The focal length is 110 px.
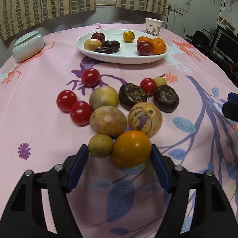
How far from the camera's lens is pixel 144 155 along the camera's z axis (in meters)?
0.101

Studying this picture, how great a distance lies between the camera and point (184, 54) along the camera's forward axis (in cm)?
28.2

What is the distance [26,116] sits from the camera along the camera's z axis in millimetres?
143

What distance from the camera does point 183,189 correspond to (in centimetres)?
5.2

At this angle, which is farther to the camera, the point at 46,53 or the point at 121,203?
the point at 46,53

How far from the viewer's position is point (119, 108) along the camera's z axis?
16.1cm

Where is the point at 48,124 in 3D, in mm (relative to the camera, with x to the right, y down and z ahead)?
(-102, 8, 141)

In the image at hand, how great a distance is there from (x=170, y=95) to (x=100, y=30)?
1.102ft

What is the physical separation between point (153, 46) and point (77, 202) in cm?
32.8

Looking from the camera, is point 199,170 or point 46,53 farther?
point 46,53

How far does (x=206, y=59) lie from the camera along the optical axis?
285mm

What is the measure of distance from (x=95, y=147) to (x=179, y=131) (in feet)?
0.385

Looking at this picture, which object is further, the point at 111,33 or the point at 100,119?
the point at 111,33

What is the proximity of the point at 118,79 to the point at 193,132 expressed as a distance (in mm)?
156

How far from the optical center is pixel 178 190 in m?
0.052

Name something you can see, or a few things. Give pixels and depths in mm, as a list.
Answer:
- brownish-yellow passion fruit [107,121]: 114 mm
- small yellow-green round fruit [100,146]: 109 mm
- round orange tomato-like fruit [131,149]: 99 mm

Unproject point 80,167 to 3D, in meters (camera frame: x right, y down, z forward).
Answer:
(-0.034, 0.043, 0.090)

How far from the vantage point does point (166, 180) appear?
2.67 inches
